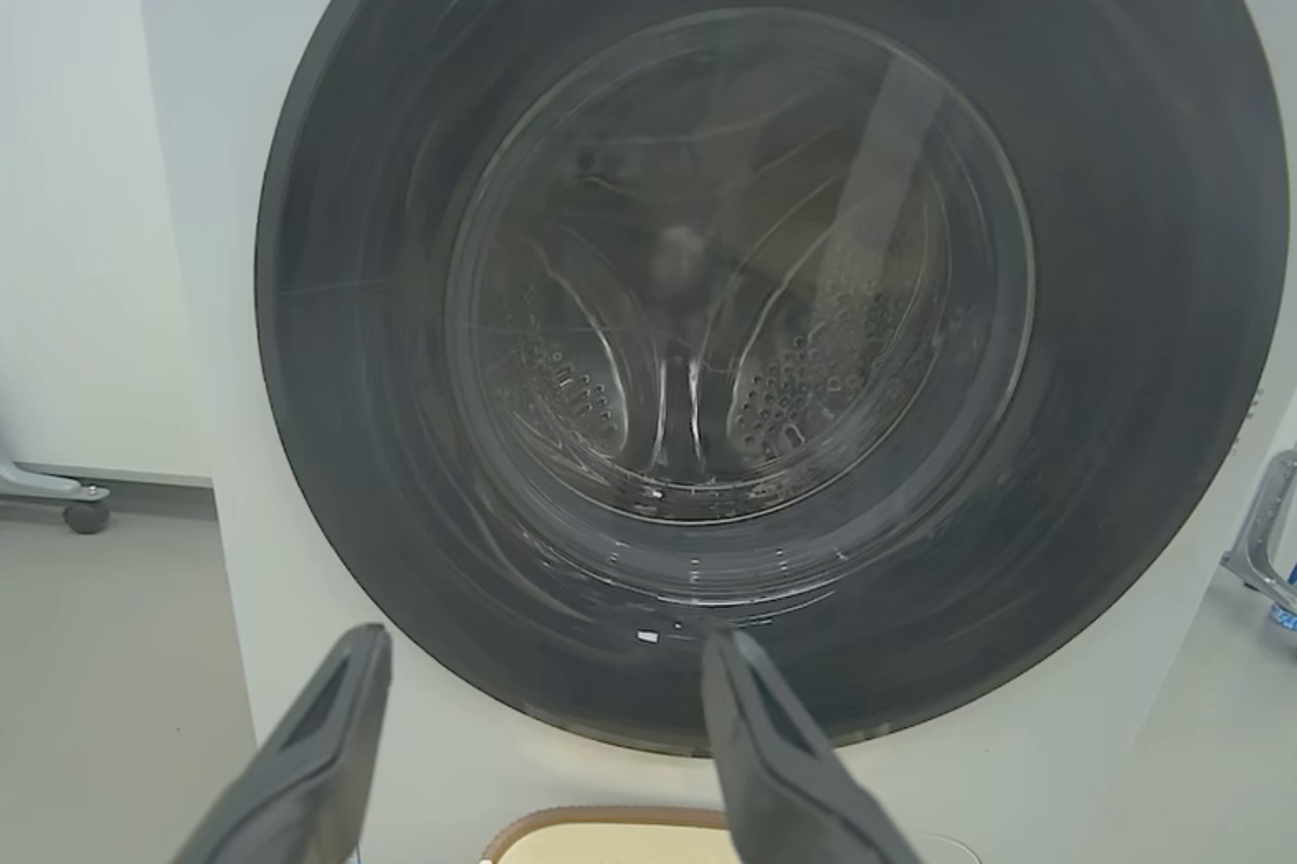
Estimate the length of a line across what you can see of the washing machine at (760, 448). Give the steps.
Actual size ≈ 56.5 cm
Endpoints: (210, 448), (1266, 448)
Size in the image = 1266 − 210 = 1056 px
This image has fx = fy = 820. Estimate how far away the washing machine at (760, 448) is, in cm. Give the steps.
Depth = focal length × actual size ÷ size in the image = 820 × 56.5 ÷ 1056 = 43.9 cm
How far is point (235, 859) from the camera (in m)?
0.07
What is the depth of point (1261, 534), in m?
1.08
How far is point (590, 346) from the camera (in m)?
0.47
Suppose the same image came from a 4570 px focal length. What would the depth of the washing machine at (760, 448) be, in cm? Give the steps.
Depth = focal length × actual size ÷ size in the image = 4570 × 56.5 ÷ 1056 = 244.5 cm
